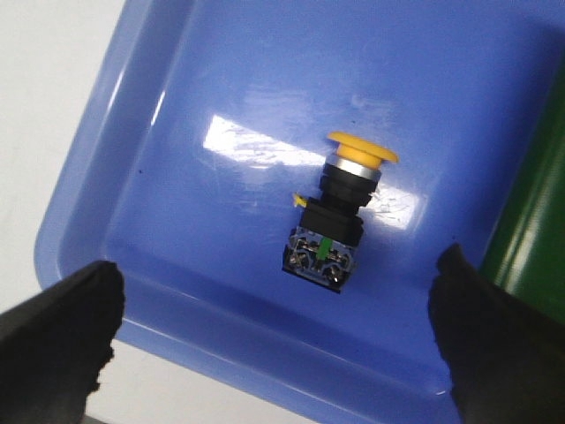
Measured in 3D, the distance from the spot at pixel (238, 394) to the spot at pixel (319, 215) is 4.7 inches.
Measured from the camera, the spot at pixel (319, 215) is 8.6 inches away.
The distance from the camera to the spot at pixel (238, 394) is 10.0 inches.
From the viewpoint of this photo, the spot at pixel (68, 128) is 9.9 inches away.
